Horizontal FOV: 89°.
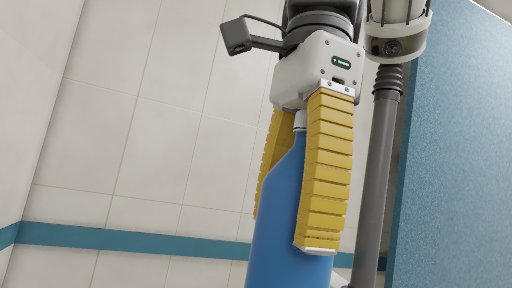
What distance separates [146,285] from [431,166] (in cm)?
132.4

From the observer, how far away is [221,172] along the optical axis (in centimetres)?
109.7

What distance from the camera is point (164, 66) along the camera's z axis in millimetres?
1042

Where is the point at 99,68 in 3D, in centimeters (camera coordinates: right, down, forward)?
(-57.7, -27.8, 96.4)

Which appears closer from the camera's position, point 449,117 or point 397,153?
point 449,117

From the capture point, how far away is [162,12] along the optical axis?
105.0 cm

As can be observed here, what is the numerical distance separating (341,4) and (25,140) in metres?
0.947

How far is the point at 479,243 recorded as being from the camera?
1.307m

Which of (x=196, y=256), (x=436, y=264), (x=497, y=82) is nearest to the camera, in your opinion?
(x=196, y=256)

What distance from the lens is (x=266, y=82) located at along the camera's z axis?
1189 millimetres

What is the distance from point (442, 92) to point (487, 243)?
80.4 cm

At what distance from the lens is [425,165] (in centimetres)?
120.9

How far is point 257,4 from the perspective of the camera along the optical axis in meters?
1.194

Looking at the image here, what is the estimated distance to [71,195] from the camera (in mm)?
914

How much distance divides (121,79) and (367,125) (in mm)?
1168

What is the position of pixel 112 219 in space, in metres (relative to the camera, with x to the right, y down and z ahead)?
(-0.523, 0.275, 0.952)

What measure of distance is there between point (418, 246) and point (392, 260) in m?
0.149

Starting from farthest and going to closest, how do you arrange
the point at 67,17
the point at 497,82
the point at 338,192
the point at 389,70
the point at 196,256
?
the point at 497,82, the point at 196,256, the point at 67,17, the point at 389,70, the point at 338,192

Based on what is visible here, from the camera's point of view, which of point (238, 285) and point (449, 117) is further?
point (449, 117)

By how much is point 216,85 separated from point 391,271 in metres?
1.093

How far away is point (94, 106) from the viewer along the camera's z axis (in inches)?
37.47

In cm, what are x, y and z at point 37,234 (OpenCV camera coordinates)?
(-72.2, 29.9, 86.3)

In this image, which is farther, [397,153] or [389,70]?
[397,153]
